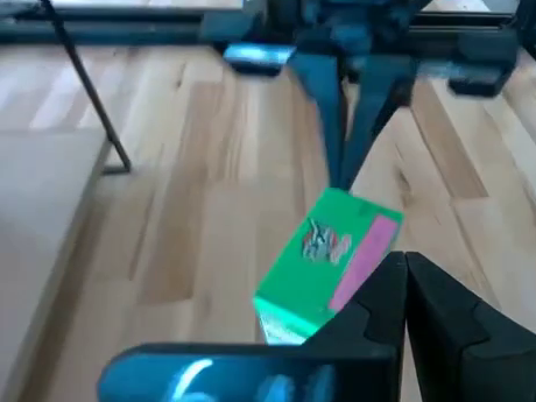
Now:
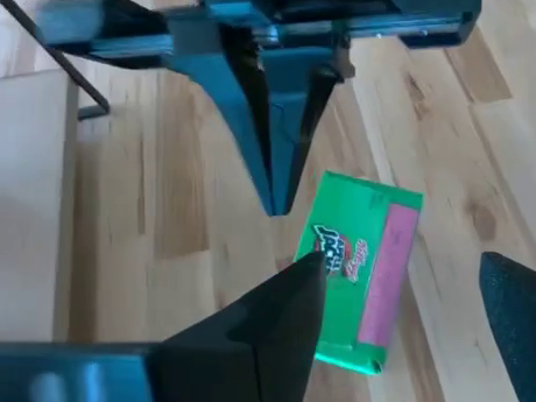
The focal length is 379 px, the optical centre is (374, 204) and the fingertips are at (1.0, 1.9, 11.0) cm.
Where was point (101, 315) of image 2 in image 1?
[70, 350]
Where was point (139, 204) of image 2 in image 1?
[134, 254]
